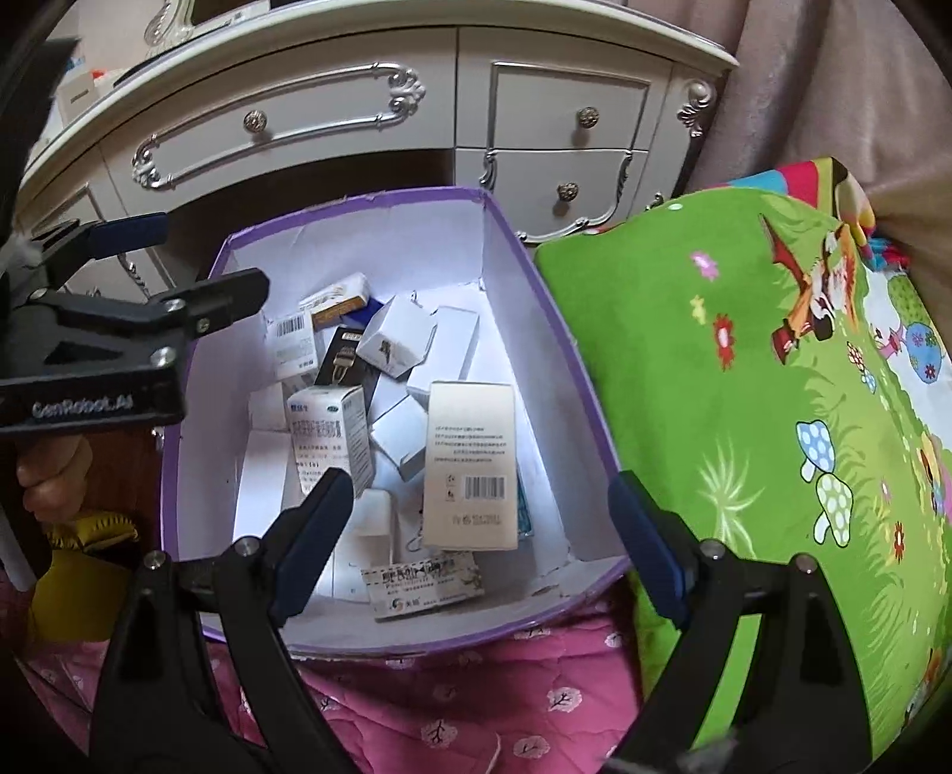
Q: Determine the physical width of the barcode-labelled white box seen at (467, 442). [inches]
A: 2.2 in.
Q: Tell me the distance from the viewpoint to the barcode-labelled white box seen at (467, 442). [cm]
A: 22.7 cm.
